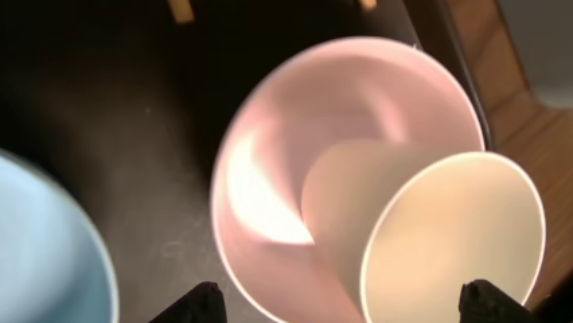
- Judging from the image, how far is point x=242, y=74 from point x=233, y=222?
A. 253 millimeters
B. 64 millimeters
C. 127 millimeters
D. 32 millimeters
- B
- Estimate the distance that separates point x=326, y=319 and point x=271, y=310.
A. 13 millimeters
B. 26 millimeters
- B
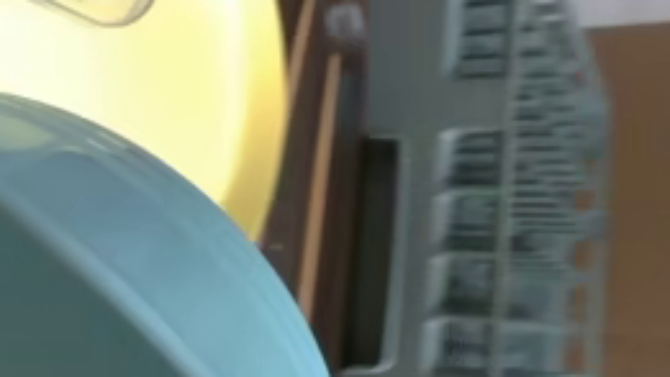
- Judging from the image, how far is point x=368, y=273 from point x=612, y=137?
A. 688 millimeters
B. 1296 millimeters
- A
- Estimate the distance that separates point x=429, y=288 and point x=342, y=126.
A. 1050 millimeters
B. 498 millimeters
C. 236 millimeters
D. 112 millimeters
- D
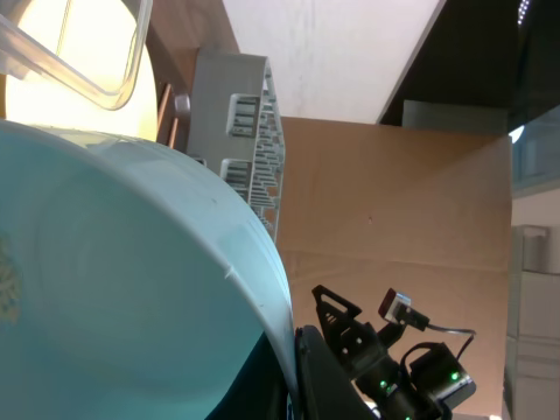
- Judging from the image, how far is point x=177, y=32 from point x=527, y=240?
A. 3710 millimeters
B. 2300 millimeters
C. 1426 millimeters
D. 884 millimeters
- B
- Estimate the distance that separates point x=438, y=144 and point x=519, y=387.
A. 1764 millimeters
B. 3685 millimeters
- A
